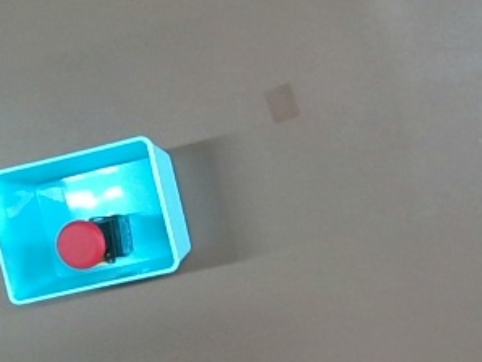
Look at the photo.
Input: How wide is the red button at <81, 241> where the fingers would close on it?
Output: Close to 3.8 cm.
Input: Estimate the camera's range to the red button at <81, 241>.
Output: Its depth is about 48.5 cm.
